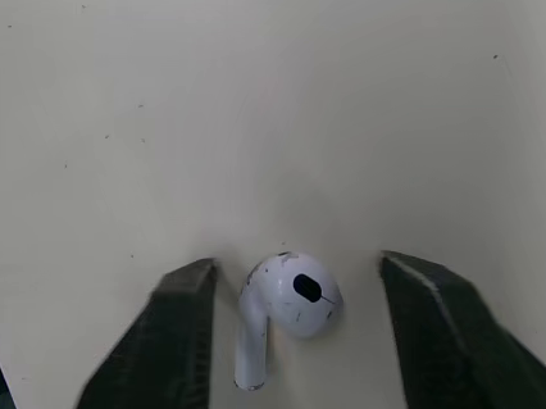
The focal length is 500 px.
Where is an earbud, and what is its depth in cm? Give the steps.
Pixel: (290, 290)
Edge pixels: (235, 347), (323, 266)
Size in the image = √((323 − 235)² + (347 − 266)²) = 120 px
Real size ≈ 2.5 cm
Depth = focal length × real size / size in the image = 500 × 2.5 / 120 = 10.4 cm
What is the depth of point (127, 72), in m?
0.097
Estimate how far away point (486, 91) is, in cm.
9.7
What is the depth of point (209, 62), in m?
0.097
